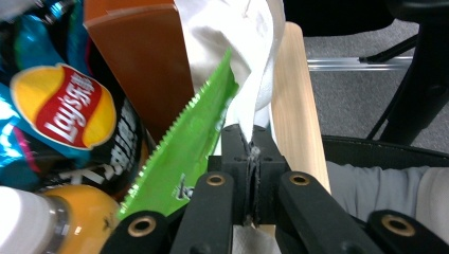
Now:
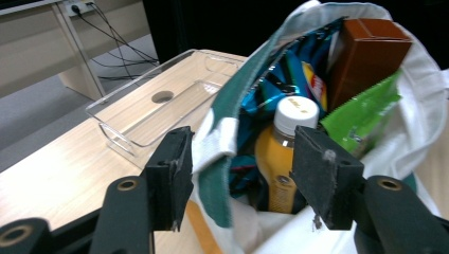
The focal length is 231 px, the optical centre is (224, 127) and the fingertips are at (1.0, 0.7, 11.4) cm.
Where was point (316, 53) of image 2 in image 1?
[70, 41]
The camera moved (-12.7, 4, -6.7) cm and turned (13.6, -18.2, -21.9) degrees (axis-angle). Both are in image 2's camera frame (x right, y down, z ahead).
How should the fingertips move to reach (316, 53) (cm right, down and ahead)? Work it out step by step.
In image 1: (70, 41)
Lens distortion: small
With the camera's turn undone = (70, 41) rotated by (-13.6, 18.2, 21.9) degrees = (190, 76)
Parallax in x = 190 - 316 = -126 px
Pixels from centre = 190 - 224 = -34 px
Depth = (focal length * move right - pixels from centre * move ahead) / parallax = (231 * (-12.7) - (-34) * (-6.7)) / (-126) = (-2933.7 - 227.8) / (-126) = -3161.5 / (-126) = 25.1 cm
Right of the camera = (x - centre x) * depth / focal length = (316 - 224) * 25.1 / 231 = 10.0 cm
Down from the camera = (y - centre y) * depth / focal length = (53 - 127) * 25.1 / 231 = -8.0 cm
Offset = (right, down, depth) - fingertips = (10.0, -8.0, 25.1) - (1.0, 0.7, 11.4) = (9.0, -8.7, 13.7) cm
Between the fingers? no
